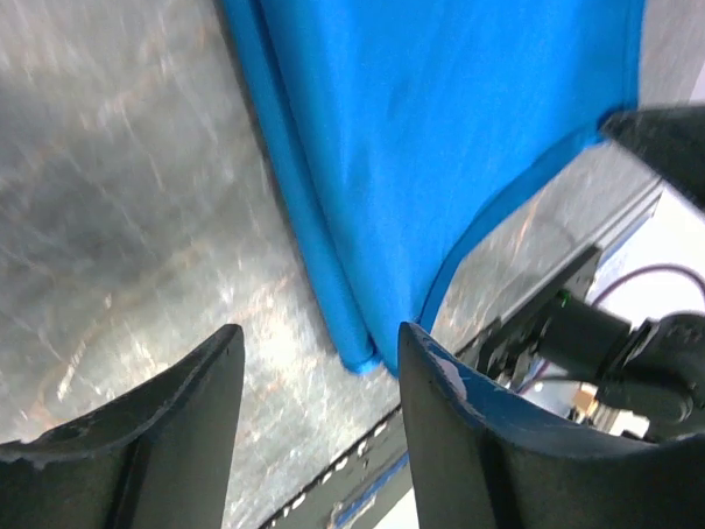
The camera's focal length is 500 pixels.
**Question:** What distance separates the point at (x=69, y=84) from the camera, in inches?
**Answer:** 4.2

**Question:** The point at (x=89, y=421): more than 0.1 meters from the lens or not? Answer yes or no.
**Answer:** No.

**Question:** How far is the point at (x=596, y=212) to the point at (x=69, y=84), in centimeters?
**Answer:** 44.7

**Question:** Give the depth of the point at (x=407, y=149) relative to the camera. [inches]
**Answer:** 8.1

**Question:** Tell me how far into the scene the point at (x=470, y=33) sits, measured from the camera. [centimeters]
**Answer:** 20.5

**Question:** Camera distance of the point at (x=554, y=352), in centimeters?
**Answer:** 43.1

